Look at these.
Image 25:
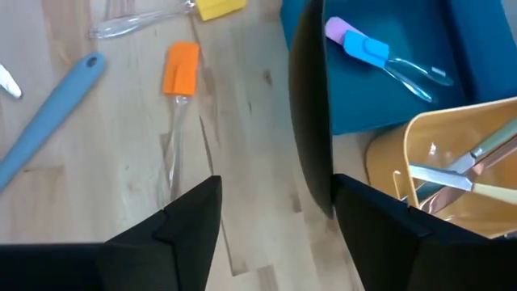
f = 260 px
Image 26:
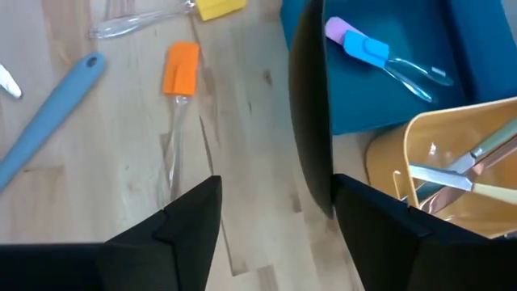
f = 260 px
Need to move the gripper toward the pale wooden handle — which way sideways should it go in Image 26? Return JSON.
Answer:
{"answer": "right"}
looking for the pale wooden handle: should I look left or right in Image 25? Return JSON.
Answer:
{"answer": "right"}
